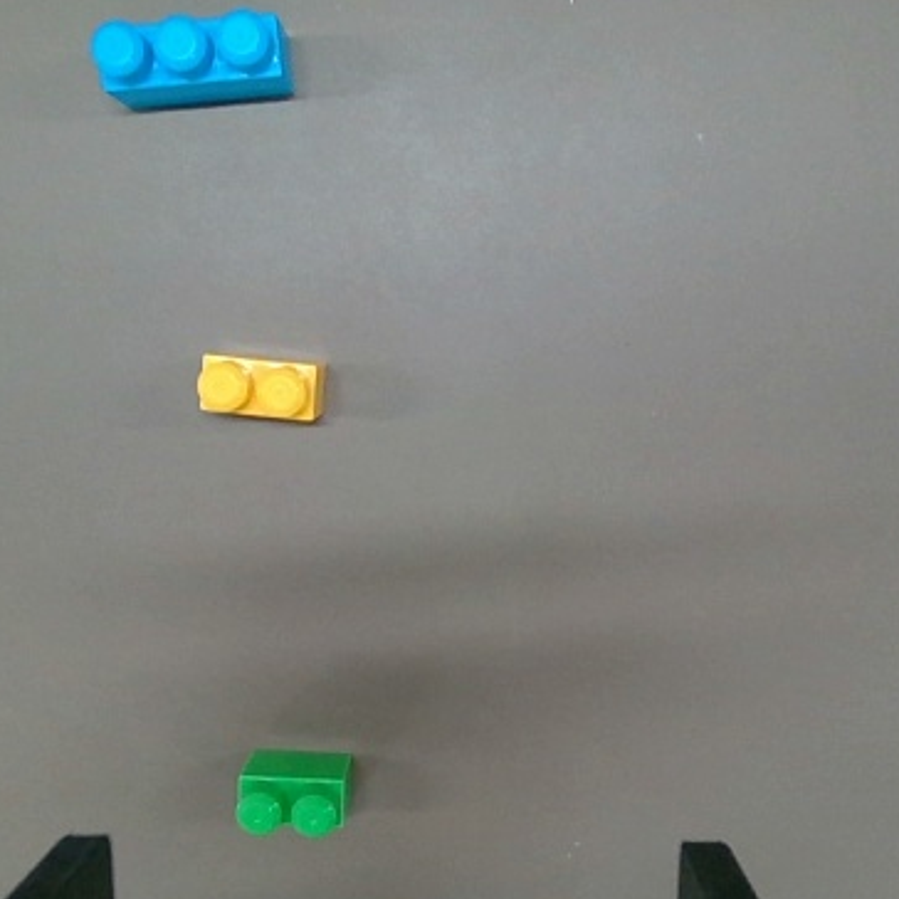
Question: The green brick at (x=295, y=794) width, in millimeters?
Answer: around 64 millimeters

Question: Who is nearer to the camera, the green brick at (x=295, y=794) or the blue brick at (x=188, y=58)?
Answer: the blue brick

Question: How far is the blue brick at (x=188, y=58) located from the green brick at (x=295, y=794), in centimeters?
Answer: around 40.6 centimeters

